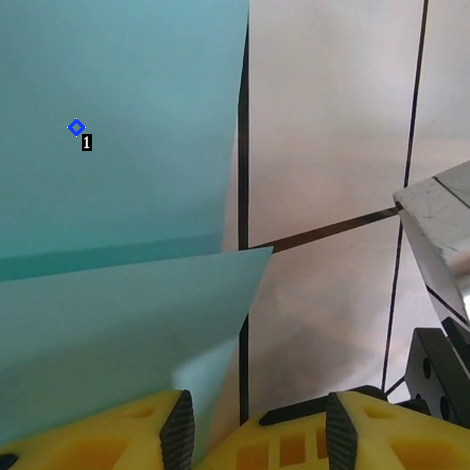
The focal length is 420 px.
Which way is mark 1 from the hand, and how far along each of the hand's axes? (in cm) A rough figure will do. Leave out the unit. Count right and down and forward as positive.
-3, -6, 1
